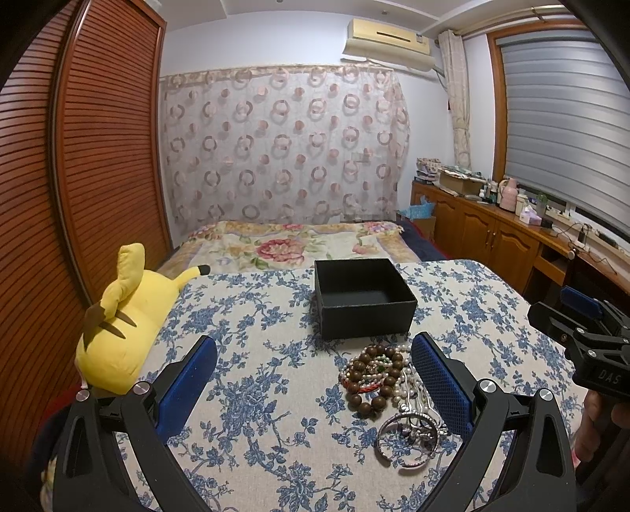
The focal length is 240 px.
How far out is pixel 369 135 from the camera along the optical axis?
195.5 centimetres

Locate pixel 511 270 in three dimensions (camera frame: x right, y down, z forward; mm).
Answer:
(1223, 13, 1141)

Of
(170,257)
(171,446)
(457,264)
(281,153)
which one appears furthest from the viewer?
(281,153)

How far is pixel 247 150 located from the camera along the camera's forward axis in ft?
6.216

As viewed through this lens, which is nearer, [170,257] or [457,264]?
[457,264]

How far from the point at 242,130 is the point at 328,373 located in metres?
2.130

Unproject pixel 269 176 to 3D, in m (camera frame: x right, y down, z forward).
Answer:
(-0.400, -0.819, 2.037)

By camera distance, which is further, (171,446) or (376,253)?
(376,253)

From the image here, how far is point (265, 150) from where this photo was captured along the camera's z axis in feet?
6.313

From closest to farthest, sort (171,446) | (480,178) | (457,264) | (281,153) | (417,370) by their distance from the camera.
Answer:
1. (417,370)
2. (171,446)
3. (457,264)
4. (480,178)
5. (281,153)

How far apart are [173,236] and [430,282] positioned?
2379 mm

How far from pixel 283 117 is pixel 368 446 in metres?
2.229

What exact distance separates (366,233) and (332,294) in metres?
1.125

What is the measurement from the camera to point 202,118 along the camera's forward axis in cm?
167.5

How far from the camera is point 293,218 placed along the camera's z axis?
88.63 inches

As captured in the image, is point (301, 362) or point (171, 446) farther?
point (301, 362)

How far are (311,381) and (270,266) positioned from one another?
0.859m

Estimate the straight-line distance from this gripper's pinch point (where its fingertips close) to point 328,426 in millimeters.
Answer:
146

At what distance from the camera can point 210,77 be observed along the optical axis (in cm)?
150.0

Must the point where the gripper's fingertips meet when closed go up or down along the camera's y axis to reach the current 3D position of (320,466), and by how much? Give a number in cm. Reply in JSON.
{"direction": "down", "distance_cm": 14.6}

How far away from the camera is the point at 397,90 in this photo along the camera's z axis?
5.753 ft

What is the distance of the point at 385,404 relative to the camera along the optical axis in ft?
0.695

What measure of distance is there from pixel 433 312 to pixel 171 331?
418 millimetres

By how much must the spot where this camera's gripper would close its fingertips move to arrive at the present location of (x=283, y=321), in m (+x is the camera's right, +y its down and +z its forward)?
(-0.046, 0.044, 0.219)

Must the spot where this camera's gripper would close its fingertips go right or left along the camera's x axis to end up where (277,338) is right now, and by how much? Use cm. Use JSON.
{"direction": "left", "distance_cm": 5.0}

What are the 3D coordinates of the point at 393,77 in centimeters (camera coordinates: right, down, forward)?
(75.7, -182.1, 168.7)

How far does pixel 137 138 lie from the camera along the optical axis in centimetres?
78.4
